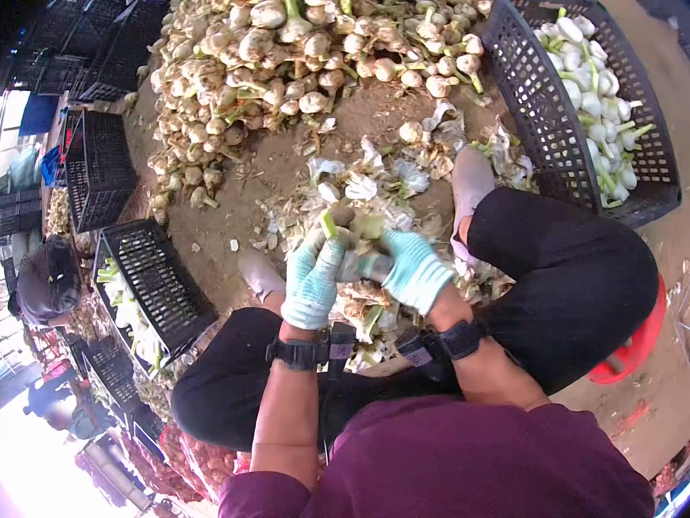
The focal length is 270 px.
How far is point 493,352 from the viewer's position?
23.5cm

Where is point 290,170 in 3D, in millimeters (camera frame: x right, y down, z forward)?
(-129, -206, 588)

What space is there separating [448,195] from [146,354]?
92.7 centimetres

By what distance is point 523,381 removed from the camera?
0.217 metres

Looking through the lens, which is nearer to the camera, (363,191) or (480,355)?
(480,355)

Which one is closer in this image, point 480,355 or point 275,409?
point 480,355

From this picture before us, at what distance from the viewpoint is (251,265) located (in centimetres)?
63.0

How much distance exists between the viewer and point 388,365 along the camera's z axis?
1.444ft

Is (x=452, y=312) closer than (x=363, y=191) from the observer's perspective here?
Yes

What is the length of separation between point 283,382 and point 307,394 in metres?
0.034

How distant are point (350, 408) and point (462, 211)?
42.6 cm

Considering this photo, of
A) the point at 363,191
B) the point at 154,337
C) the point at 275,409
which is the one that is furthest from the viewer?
the point at 154,337

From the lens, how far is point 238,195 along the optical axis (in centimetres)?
64.2

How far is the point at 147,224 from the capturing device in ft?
2.382

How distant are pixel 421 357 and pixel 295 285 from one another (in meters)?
0.157

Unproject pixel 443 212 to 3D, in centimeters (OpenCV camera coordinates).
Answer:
(20.9, -10.0, 53.3)

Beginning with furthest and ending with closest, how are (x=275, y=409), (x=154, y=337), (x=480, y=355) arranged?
(x=154, y=337), (x=275, y=409), (x=480, y=355)

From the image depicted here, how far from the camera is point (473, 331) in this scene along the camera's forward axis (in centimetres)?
24.1

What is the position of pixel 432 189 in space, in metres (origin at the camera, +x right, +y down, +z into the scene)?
(0.183, -0.149, 0.528)

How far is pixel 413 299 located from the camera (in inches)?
10.09

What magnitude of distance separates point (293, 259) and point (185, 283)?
650 millimetres

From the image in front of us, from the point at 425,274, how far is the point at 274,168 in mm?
482

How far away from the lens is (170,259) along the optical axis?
0.741 meters
